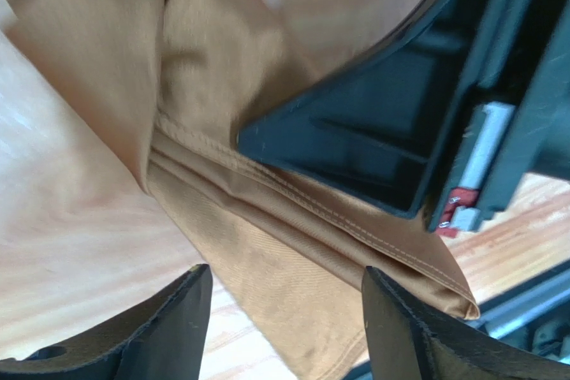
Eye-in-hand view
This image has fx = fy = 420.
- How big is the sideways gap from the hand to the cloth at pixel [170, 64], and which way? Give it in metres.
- 0.049 m to the left
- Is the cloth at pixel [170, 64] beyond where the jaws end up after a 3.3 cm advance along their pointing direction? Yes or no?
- Yes
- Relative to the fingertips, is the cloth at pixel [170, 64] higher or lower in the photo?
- Higher
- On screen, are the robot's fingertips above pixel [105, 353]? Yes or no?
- Yes
